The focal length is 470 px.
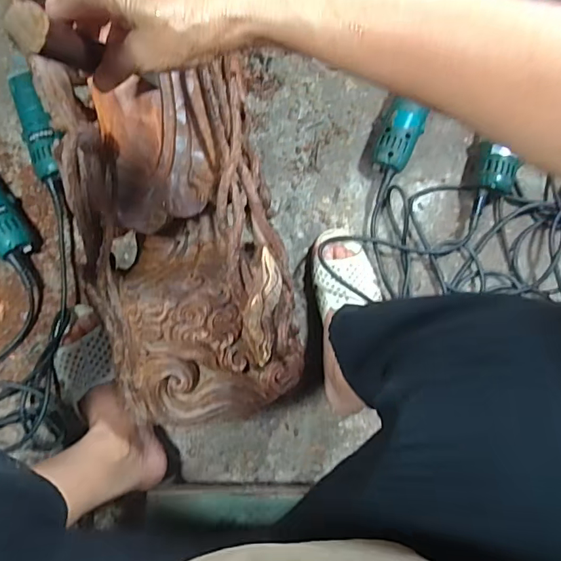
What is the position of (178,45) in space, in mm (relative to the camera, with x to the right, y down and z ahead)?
(-61, -138, 269)

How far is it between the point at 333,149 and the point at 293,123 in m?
0.068

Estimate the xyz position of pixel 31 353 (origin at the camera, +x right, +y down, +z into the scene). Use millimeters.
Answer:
(-336, 97, 611)

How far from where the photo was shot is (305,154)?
0.672m

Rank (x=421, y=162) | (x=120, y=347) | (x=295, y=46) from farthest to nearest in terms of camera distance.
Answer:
(x=421, y=162), (x=120, y=347), (x=295, y=46)

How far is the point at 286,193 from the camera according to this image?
666mm

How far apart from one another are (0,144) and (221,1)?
52.0 cm

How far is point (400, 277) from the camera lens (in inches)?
26.38

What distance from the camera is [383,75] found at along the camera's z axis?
240mm

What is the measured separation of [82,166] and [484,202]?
0.523 meters

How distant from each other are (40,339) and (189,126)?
0.375m

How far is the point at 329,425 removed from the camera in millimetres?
650

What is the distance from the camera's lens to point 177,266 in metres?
0.459

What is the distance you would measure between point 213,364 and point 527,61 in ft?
1.156

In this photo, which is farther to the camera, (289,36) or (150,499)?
(150,499)

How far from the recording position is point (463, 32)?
211 millimetres

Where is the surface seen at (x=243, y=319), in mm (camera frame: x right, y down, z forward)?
(-38, 37, 451)

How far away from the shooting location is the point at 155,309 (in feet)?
1.418

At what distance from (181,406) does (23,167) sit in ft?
1.366

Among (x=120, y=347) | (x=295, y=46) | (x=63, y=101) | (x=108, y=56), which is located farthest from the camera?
(x=120, y=347)

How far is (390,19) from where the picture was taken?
0.738 feet

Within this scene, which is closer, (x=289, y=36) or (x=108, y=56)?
(x=289, y=36)

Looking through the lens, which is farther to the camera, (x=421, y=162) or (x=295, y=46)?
(x=421, y=162)
